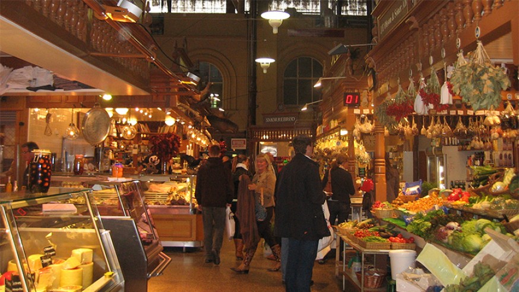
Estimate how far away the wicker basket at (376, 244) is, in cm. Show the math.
Opposite edges: (357, 243), (390, 246)
Physical size ≈ 36.1 cm
Size in pixels = √((390 − 357)² + (246 − 243)²) = 33 px
Focal length ≈ 490 px
Depth = focal length × physical size / size in pixels = 490 × 36.1 / 33 = 536.0 cm
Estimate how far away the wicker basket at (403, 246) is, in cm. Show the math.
Opposite edges: (390, 245), (416, 246)
Physical size ≈ 27.4 cm
Size in pixels = √((416 − 390)² + (246 − 245)²) = 26 px
Depth = focal length × physical size / size in pixels = 490 × 27.4 / 26 = 516.4 cm
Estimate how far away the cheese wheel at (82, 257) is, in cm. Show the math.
Opposite edges: (71, 256), (93, 256)
Physical size ≈ 17.0 cm
Size in pixels = 93 − 71 = 22 px
Depth = focal length × physical size / size in pixels = 490 × 17.0 / 22 = 378.6 cm
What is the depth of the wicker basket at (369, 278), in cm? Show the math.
Opposite edges: (355, 275), (386, 275)
Physical size ≈ 33.4 cm
Size in pixels = 386 − 355 = 31 px
Depth = focal length × physical size / size in pixels = 490 × 33.4 / 31 = 527.9 cm
